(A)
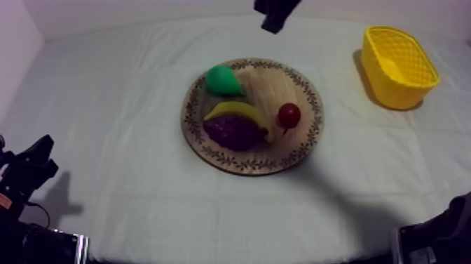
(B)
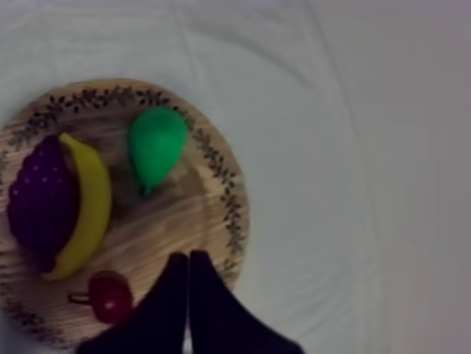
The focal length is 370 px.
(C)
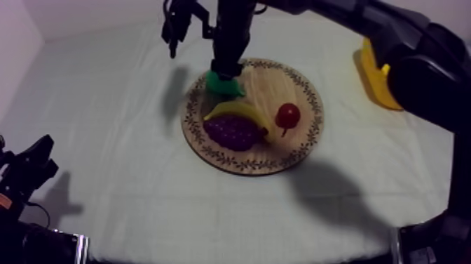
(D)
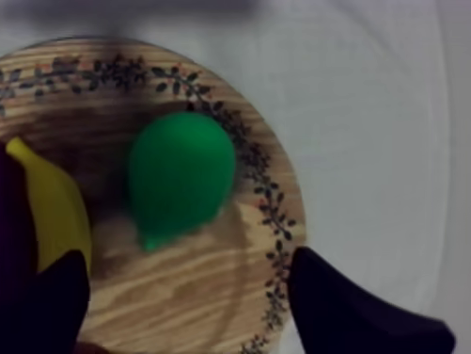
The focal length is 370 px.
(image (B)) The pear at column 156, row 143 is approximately 57 mm in width.
